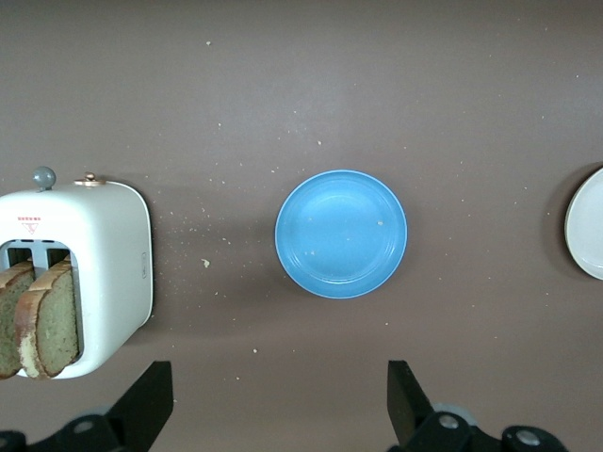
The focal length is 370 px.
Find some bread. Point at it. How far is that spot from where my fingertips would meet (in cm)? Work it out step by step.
Where the fingertips would meet: pixel (281, 367), depth ≈ 16.4 cm
Bread: pixel (44, 313), depth ≈ 35.9 cm
Ahead = object depth − fingertip depth = 35.9 − 16.4 = 19.5 cm
Right of the fingertips ≈ -24.8 cm
Down from the fingertips ≈ 2.1 cm
Straight-line distance = √(ahead² + right² + down²) = √(19.5² + (-24.8)² + 2.1²) = 31.6 cm
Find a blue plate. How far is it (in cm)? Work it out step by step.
Location: (340, 234)
Opposite edges: (275, 234), (406, 234)
Span in pixels = 406 − 275 = 131 px
Actual span ≈ 19.8 cm
Depth = focal length × actual span / span in pixels = 370 × 19.8 / 131 = 55.9 cm
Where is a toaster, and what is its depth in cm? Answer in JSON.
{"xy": [90, 220], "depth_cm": 40.4}
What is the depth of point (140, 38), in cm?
50.7
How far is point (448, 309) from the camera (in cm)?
60.5
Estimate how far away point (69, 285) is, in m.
0.40
